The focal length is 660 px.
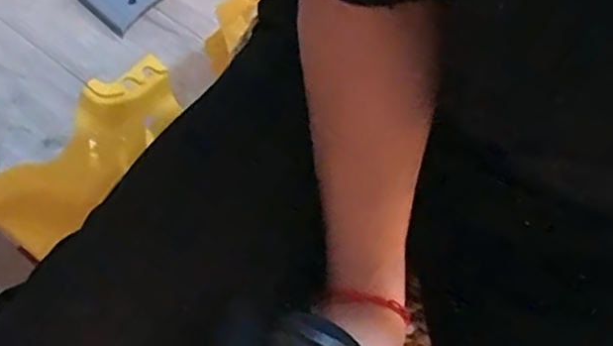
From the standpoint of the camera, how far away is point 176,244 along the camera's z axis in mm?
412

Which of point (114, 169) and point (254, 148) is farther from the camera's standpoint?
point (114, 169)

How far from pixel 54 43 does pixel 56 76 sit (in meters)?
0.06

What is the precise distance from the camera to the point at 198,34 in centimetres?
116.2

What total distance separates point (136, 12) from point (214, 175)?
0.80 m

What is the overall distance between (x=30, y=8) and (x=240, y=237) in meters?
0.85

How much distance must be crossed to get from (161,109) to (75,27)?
37.5 centimetres

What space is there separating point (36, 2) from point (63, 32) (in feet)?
0.30

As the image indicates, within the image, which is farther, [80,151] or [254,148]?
[80,151]

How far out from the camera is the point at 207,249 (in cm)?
42.0

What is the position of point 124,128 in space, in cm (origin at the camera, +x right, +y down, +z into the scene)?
(-22.2, -5.4, 78.6)

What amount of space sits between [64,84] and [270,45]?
66.5 centimetres

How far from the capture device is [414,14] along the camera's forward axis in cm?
38.6

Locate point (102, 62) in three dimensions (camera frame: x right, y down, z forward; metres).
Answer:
(-0.336, -0.181, 1.060)

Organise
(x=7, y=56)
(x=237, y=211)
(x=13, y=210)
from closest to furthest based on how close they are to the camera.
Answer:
(x=237, y=211)
(x=13, y=210)
(x=7, y=56)

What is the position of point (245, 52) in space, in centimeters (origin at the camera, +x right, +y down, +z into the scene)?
(-4.7, -9.1, 49.8)

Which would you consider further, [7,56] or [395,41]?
[7,56]

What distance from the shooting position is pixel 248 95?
0.45 metres

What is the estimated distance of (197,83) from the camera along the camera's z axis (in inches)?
45.52

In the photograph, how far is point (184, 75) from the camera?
1147mm

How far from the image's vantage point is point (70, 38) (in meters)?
1.06

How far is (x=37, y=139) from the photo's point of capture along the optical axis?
96.3 centimetres

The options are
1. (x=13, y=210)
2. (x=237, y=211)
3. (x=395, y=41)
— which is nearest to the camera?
(x=395, y=41)
